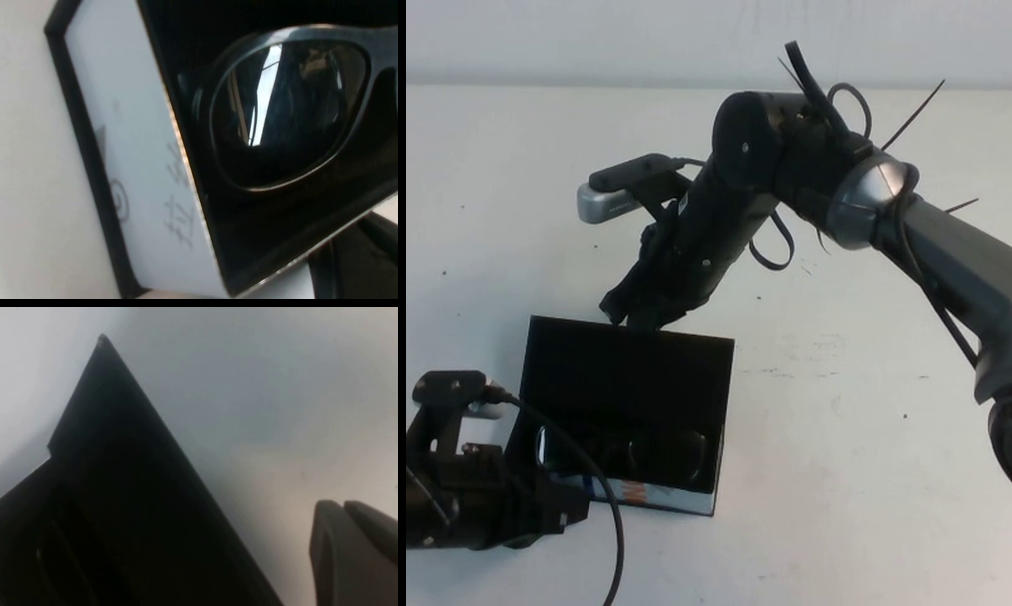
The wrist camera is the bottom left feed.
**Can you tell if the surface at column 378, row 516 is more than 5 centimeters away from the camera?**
yes

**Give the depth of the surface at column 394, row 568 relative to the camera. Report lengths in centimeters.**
7.0 centimeters

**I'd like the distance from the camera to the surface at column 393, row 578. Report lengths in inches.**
2.5 inches

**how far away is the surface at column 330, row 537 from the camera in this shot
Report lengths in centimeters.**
9.6 centimeters

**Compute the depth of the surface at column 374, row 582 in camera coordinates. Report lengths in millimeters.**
61 millimeters

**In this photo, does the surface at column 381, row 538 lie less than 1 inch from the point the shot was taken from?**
no

